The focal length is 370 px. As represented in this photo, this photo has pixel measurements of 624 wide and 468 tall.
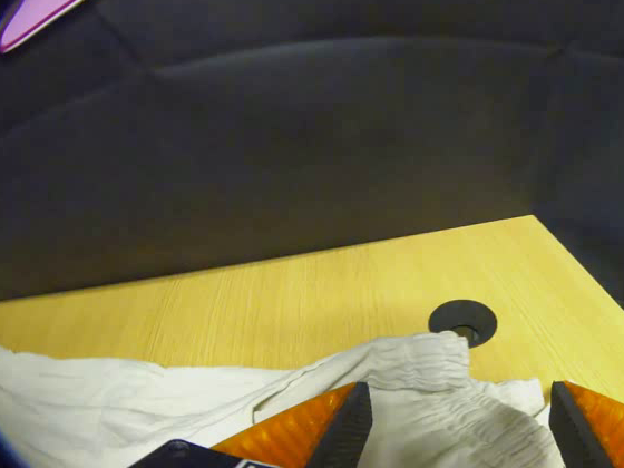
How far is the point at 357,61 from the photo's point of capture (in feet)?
0.713

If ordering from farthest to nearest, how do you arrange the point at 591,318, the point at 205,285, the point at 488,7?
the point at 205,285 > the point at 591,318 > the point at 488,7

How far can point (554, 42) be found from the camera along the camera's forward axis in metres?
0.190

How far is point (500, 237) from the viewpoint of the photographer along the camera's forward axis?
0.352 meters

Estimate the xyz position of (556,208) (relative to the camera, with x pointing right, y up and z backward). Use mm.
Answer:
(277, 35, -337)

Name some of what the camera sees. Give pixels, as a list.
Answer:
- cloth (114, 411)
- gathered elastic waist (436, 372)

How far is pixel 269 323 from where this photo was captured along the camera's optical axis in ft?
1.155

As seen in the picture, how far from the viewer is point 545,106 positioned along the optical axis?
0.774 feet

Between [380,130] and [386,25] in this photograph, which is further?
[380,130]

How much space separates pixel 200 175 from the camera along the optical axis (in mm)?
285

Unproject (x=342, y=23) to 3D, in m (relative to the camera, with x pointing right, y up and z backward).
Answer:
(0.005, 0.152, -0.196)

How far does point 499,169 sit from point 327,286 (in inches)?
8.63

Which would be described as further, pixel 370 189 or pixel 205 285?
pixel 205 285

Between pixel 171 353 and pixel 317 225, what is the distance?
0.731 feet

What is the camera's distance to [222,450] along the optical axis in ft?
0.307

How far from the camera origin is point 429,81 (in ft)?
0.747

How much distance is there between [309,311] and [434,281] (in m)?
0.131

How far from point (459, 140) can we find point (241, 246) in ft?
0.775
